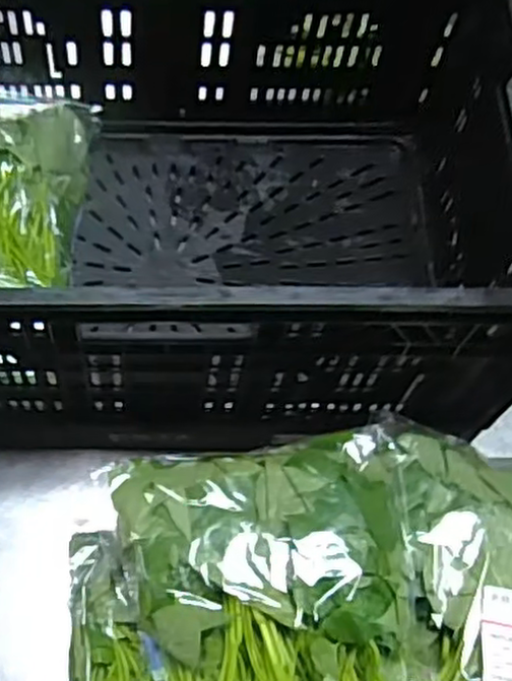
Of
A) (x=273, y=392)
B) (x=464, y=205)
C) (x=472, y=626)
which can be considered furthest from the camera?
(x=464, y=205)

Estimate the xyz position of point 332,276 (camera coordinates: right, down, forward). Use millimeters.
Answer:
(76, -58, 827)

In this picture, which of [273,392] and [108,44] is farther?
[108,44]

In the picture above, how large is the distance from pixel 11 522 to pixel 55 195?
0.337 m

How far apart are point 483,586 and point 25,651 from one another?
37.9cm

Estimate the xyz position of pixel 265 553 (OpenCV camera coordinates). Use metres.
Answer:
(0.008, 0.155, 0.505)

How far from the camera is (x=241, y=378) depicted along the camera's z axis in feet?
2.012

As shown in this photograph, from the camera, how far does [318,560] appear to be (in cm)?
50.1

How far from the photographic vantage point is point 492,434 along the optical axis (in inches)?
29.27

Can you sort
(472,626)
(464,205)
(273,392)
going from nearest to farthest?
(472,626) < (273,392) < (464,205)

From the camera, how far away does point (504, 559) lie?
54.0 centimetres

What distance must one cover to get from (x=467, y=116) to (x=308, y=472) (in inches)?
16.35

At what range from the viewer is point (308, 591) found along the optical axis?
496 millimetres

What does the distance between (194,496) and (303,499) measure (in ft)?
0.269

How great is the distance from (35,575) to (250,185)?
49.2 cm

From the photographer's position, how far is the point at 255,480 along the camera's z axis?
54.9 centimetres

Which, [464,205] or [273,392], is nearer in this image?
[273,392]

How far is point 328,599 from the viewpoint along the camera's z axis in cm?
49.2

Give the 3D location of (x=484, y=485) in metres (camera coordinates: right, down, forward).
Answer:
(0.174, 0.118, 0.582)

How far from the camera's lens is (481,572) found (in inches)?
20.95

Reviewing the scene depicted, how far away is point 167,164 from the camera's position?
86.6 cm

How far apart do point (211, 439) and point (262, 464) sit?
0.415 feet
